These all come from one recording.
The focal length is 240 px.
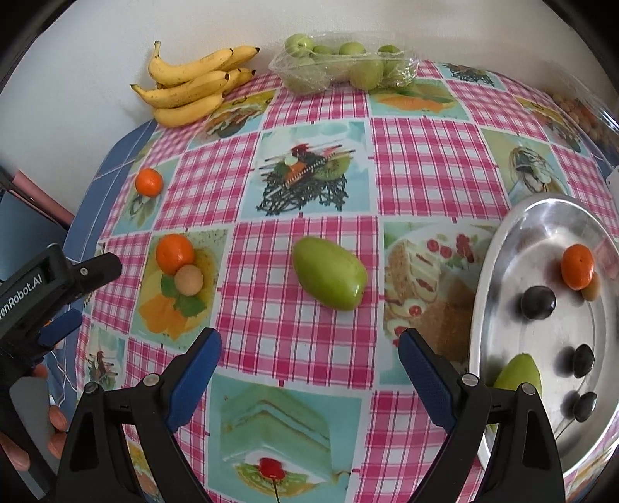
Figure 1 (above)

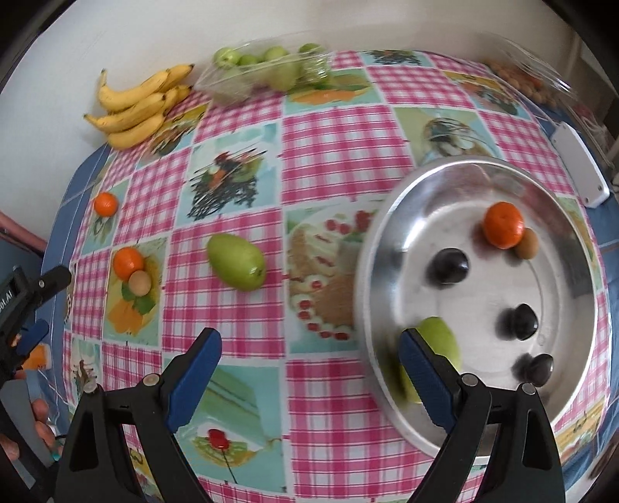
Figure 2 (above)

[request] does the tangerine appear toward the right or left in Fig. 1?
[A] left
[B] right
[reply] A
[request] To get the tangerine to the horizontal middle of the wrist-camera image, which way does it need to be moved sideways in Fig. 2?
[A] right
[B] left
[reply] A
